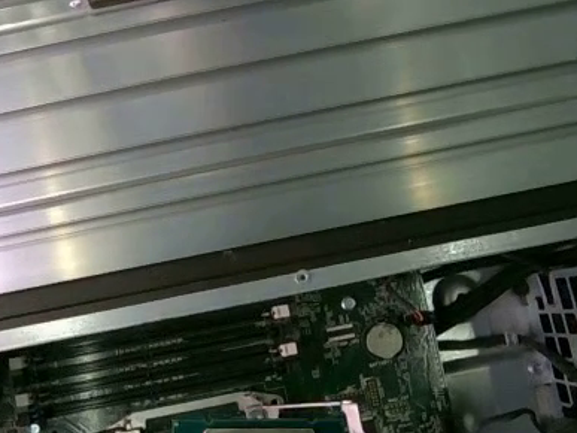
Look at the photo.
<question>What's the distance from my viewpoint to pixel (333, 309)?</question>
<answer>0.340 m</answer>
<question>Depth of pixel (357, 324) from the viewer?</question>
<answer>0.340 m</answer>
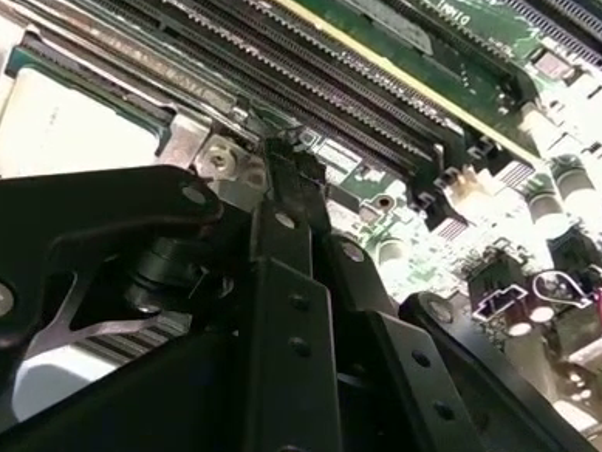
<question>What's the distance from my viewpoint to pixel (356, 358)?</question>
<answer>0.102 m</answer>
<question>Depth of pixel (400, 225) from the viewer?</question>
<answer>0.172 m</answer>
